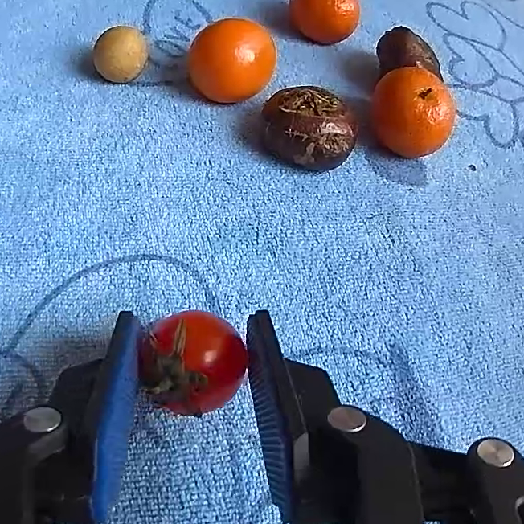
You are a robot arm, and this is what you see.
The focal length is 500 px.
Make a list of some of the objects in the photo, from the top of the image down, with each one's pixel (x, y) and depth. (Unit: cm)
1. brown mushroom: [399, 47], 21.8 cm
2. small yellow fruit: [120, 53], 20.7 cm
3. brown mushroom: [310, 128], 18.2 cm

